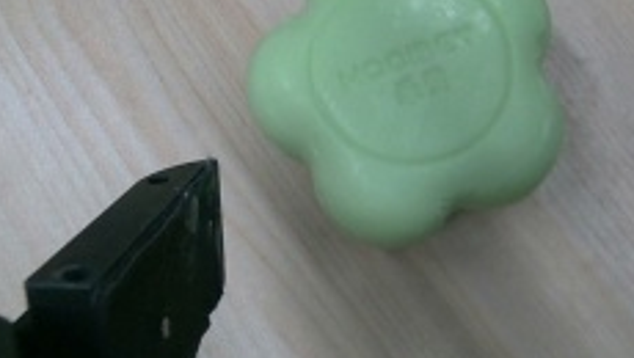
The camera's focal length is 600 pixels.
1. Between the green flower-shaped soap located at [406, 103] and point [172, 4], which is at greater depth?
I think point [172, 4].
2. What's the distance to point [563, 50] from the camera position? I need it in centimetres.
Approximately 14.6 cm.
3. Point [599, 64] is less than 40 cm from camera, true? Answer yes or no.
Yes.
4. What's the length of the vector from point [359, 122] to the green flower-shaped soap located at [406, 103]? I need it in centimetres.
Roughly 1.0 cm in a straight line.
5. camera to point [359, 122] distance pls
I need it in centimetres.
Its depth is about 11.4 cm.
6. closer to camera: point [547, 23] or point [219, 326]?
Point [547, 23] is the nearer one.
